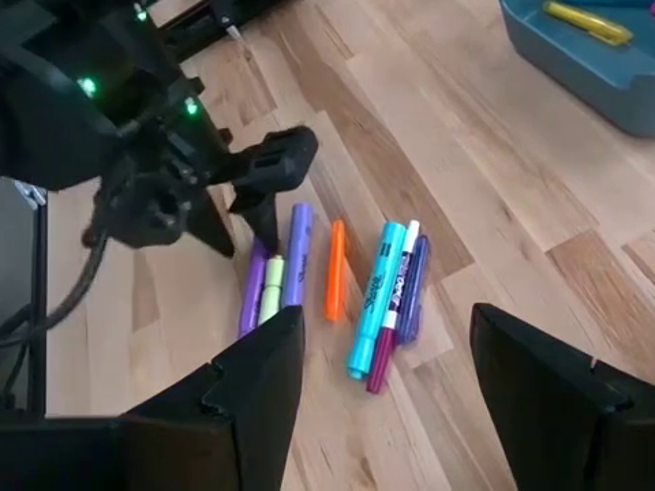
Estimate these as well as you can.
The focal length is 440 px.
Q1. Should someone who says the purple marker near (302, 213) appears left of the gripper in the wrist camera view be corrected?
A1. no

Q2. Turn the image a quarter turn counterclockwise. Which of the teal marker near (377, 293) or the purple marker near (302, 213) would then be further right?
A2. the teal marker

